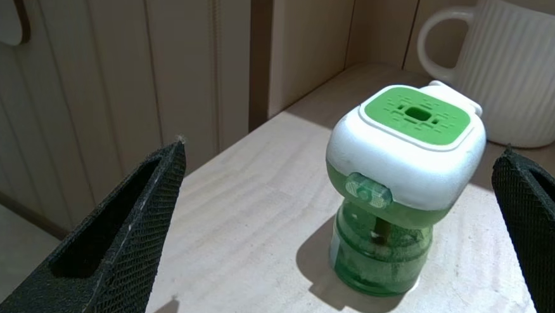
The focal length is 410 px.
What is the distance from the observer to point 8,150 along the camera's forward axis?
1.10 meters

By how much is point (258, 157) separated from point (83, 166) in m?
0.79

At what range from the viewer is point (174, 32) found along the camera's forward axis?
596 millimetres

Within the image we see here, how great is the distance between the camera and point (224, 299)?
17.8 cm

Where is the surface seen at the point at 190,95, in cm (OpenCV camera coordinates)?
(-13.0, -9.1, 64.0)

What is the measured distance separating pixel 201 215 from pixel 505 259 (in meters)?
0.16

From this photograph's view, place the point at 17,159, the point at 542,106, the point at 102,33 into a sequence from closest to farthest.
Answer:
the point at 542,106 → the point at 102,33 → the point at 17,159

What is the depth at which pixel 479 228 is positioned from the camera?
223mm

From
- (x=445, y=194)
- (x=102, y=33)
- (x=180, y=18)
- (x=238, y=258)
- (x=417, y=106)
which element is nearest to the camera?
(x=445, y=194)

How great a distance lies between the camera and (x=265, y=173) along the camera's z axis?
252 millimetres

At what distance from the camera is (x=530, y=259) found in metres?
0.10

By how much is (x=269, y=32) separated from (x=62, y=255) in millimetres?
214

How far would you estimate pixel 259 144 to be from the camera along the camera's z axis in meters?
0.28

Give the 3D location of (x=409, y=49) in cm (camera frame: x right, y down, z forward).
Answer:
(12.8, -10.3, 39.4)

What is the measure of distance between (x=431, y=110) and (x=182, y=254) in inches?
5.09

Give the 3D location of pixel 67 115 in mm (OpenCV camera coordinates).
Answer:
(-418, -82, 861)

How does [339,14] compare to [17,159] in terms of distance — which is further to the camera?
[17,159]

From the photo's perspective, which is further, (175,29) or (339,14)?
(175,29)

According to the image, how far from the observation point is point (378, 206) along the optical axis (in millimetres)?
140

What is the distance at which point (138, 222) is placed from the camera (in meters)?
0.09

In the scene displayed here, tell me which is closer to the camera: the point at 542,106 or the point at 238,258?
the point at 238,258

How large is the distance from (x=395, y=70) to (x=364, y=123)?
10.95 inches

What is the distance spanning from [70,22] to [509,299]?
0.75 m
